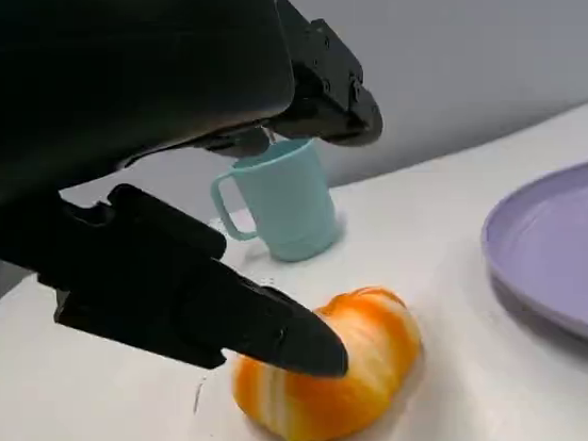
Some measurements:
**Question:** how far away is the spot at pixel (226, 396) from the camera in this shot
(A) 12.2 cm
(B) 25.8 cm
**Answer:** (B)

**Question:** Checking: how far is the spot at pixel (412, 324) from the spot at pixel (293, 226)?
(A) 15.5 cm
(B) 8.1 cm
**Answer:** (A)

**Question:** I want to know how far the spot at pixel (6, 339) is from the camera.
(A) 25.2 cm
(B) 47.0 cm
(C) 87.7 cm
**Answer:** (B)

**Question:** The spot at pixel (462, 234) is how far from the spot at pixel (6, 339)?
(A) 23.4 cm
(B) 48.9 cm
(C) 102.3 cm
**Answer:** (B)

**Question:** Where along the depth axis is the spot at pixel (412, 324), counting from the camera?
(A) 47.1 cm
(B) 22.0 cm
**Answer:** (B)

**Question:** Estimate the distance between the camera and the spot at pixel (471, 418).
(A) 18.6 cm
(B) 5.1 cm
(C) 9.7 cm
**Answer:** (A)

